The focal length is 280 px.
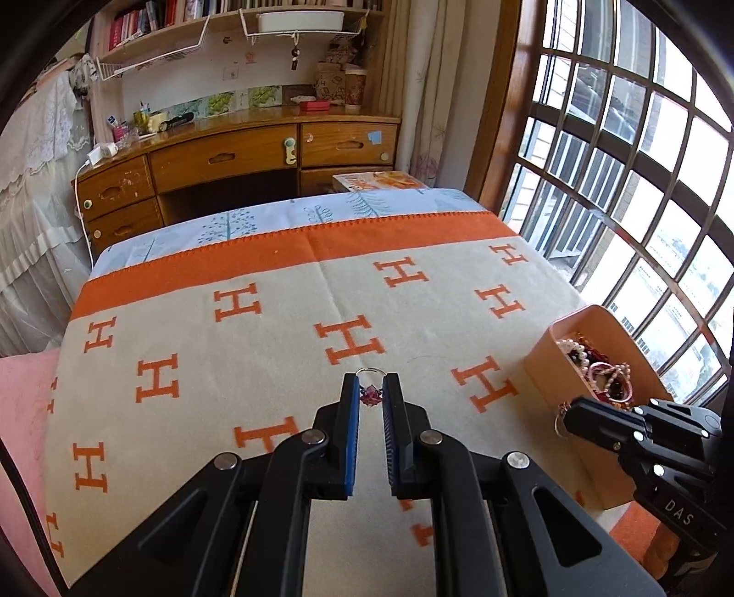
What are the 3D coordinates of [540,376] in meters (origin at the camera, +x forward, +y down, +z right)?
(0.210, 0.057, 0.154)

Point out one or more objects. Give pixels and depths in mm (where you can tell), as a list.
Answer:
- silver ring (370,374)
- H-patterned blanket (275,349): 222 mm

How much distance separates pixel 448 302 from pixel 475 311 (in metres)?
0.030

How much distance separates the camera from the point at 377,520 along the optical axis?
0.458ft

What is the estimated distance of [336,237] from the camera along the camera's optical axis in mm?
339

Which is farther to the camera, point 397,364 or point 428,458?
point 397,364

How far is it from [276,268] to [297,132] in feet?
2.227

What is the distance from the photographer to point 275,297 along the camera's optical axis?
0.859ft

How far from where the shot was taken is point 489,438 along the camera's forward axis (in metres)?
0.181

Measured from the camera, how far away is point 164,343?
0.211 meters

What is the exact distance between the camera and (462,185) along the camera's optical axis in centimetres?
84.1

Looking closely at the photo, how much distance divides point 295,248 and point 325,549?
295 mm

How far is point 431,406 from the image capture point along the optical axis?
0.652 ft

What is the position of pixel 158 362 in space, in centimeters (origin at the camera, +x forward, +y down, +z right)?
(19.7, 4.5, -18.2)

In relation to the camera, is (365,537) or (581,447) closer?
(365,537)

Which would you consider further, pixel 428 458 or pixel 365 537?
pixel 365 537

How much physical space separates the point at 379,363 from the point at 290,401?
0.076 metres

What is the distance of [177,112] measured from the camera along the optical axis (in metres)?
0.836
